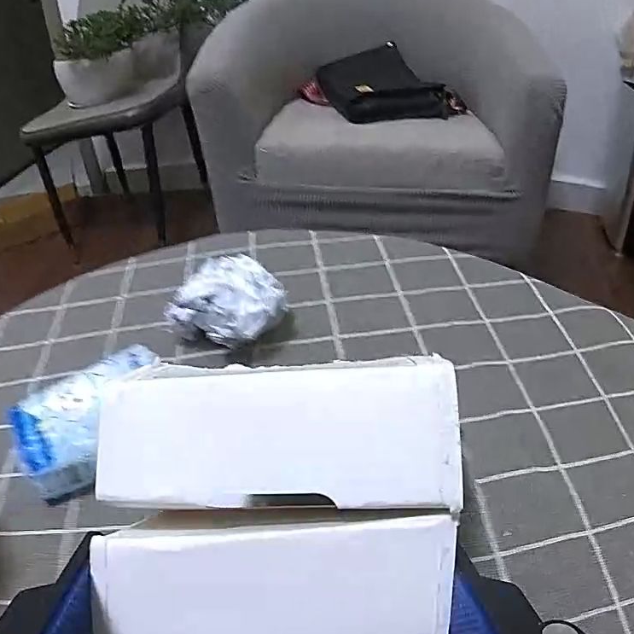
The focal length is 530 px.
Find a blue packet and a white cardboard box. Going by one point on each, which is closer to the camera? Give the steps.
Blue packet: at (55, 421), depth ~ 21.8 cm
White cardboard box: at (350, 433), depth ~ 10.0 cm
Compare the depths: 10.0 < 21.8
Closer: white cardboard box
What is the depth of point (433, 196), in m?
0.908
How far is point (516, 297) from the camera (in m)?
0.271
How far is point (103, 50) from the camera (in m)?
1.033
